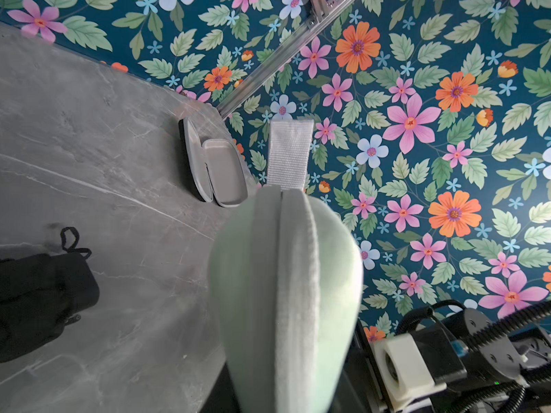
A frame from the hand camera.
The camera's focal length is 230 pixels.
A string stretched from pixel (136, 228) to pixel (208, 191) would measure 171 mm.
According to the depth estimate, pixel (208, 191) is 494 mm from the camera.
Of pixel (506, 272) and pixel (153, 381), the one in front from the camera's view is pixel (153, 381).
